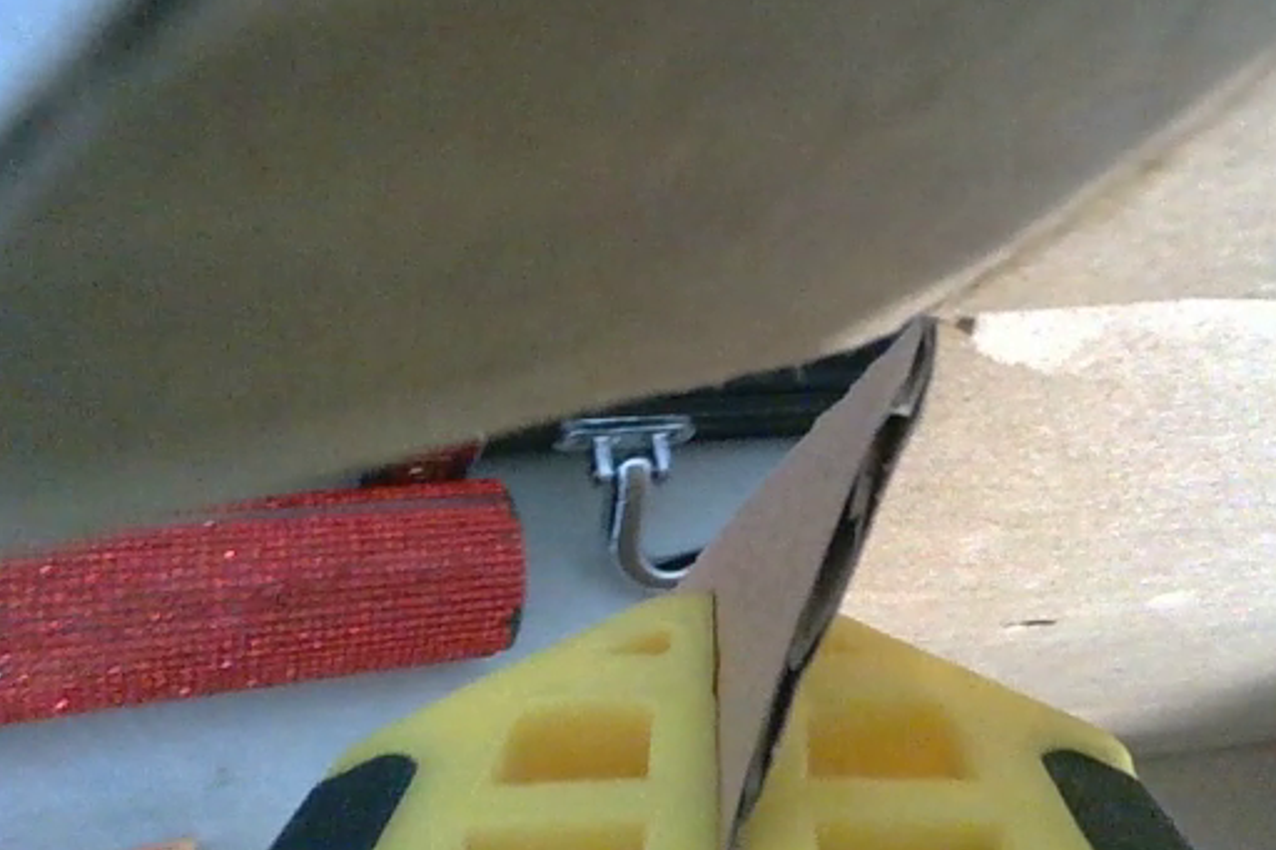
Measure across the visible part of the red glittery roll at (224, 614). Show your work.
Actual size: about 3.4 cm
Edges: (210, 514), (235, 689)
Size in pixels = sqrt((235 - 210)^2 + (689 - 514)^2) = 177 px
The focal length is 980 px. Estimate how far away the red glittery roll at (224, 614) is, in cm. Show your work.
Depth = focal length * actual size / size in pixels = 980 * 3.4 / 177 = 18.8 cm
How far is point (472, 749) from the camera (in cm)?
6.4
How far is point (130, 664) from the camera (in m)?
0.17
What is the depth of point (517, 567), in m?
0.20
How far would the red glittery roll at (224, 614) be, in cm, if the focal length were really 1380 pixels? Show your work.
Depth = focal length * actual size / size in pixels = 1380 * 3.4 / 177 = 26.5 cm
